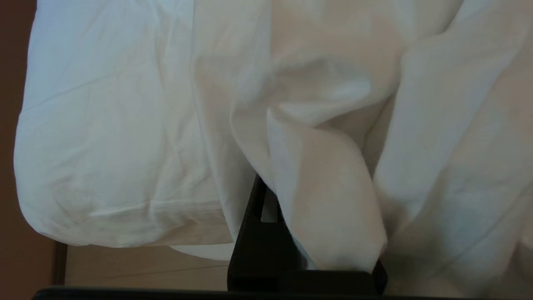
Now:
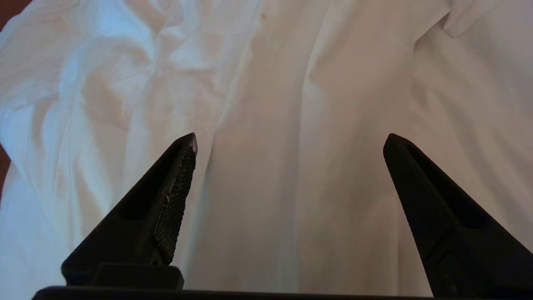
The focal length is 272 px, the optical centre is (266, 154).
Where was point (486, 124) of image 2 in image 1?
out of view
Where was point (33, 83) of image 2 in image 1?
out of view
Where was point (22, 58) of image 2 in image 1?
out of view
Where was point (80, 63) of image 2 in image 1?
out of view
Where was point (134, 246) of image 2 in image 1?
on the gripper
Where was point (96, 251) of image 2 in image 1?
on the gripper
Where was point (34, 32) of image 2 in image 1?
out of view
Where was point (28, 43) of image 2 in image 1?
out of view
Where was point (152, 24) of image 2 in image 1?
out of view
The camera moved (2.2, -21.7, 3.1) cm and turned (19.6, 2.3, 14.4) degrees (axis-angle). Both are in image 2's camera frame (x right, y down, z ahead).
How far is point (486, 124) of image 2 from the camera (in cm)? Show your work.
Same point in image 1: out of view, so can't triangulate
Depth ≈ 16.8 cm
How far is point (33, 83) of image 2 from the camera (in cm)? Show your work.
Same point in image 1: out of view, so can't triangulate
Depth ≈ 44.5 cm
